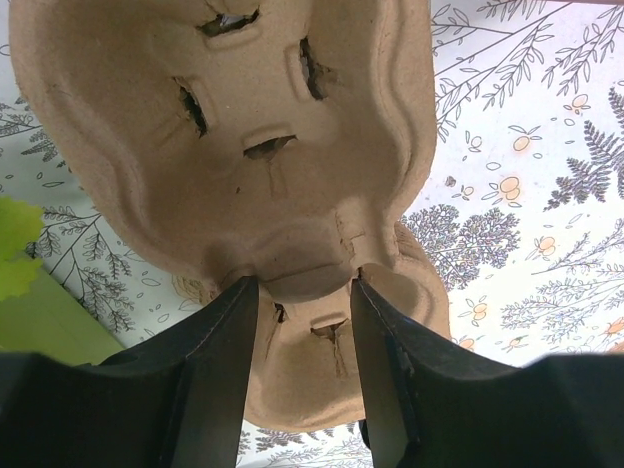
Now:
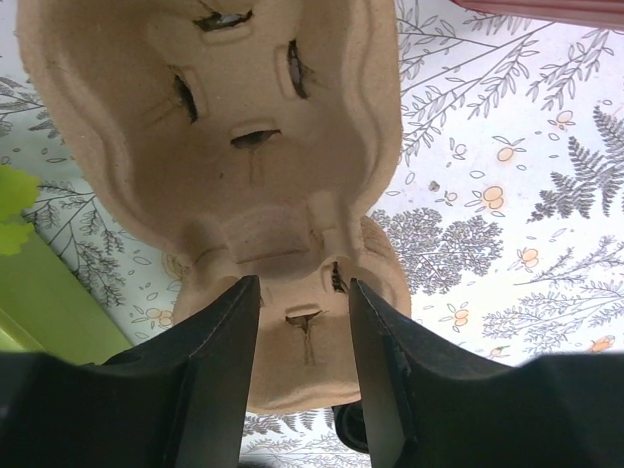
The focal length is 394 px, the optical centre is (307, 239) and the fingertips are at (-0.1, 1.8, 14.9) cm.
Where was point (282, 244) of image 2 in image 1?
[314, 258]
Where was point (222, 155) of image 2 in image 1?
[236, 168]
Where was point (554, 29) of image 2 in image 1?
[570, 10]
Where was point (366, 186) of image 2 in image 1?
[400, 188]
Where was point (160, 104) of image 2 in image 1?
[168, 120]
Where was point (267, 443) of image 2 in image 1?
[288, 454]
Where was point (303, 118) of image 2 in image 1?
[320, 120]
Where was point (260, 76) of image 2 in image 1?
[271, 80]
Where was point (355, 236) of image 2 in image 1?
[390, 242]
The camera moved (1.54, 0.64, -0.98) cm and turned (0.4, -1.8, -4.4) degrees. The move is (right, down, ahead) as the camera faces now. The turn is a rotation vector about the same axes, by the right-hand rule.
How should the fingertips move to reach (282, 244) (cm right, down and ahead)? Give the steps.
Match in image 1: (314, 258)
Lens distortion: small
Without the rotation = (314, 258) rotated by (-0.4, 1.8, 4.4) degrees = (325, 262)
Disparity in x = 325 − 282 = 43 px
Pixels from centre = 325 − 307 = 18 px
Depth = (focal length × move right − pixels from centre × move ahead) / disparity = (394 × 1.54 − 18 × (-0.98)) / 43 = (606.76 − (-17.64)) / 43 = 624.4 / 43 = 14.5 cm
Right of the camera = (x − centre x) × depth / focal length = (282 − 307) × 14.5 / 394 = -0.9 cm
Down from the camera = (y − centre y) × depth / focal length = (244 − 239) × 14.5 / 394 = 0.2 cm
From the fingertips = (right, down, depth) − fingertips = (-0.9, 0.2, 14.5) − (-0.1, 1.8, 14.9) = (-0.8, -1.6, -0.4) cm
Is that point where the fingertips would close? maybe
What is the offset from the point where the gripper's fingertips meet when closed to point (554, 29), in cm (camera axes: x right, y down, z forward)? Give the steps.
Match in image 1: (570, 10)
Lens distortion: small
Without the rotation = (570, 10) rotated by (-0.4, 1.8, 4.4) degrees = (604, 30)
Disparity in x = 604 − 554 = 50 px
Pixels from centre = 604 − 307 = 297 px
Depth = (focal length × move right − pixels from centre × move ahead) / disparity = (394 × 1.54 − 297 × (-0.98)) / 50 = (606.76 − (-291.06)) / 50 = 897.82 / 50 = 18.0 cm
Right of the camera ≈ 11.5 cm
Down from the camera ≈ -9.8 cm
From the fingertips = (right, down, depth) − fingertips = (11.5, -9.8, 18.0) − (-0.1, 1.8, 14.9) = (11.6, -11.6, 3.1) cm
Is that point where the fingertips would close? no
